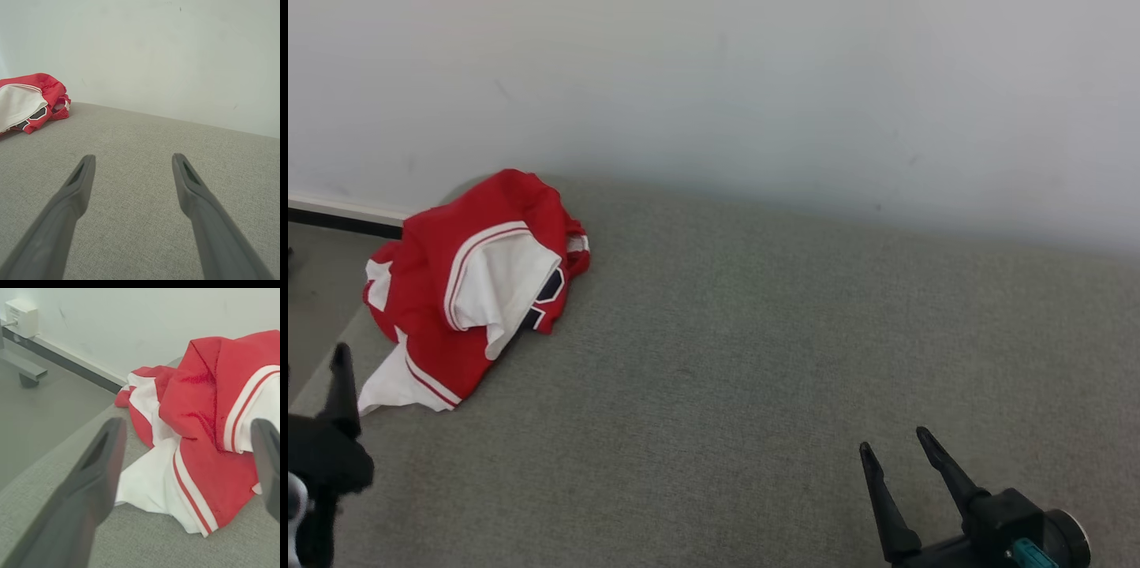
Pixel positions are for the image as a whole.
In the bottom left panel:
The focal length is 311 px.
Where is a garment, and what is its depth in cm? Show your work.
Location: (216, 393)
Edge pixels: (178, 365), (249, 499)
Apparent size = √((249 - 178)² + (499 - 365)²) = 152 px
Actual size ≈ 15.4 cm
Distance from the camera = focal length × actual size / apparent size = 311 × 15.4 / 152 = 31.5 cm
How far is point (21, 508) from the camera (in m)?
0.27
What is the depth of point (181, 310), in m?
0.70
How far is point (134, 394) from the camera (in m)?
0.36
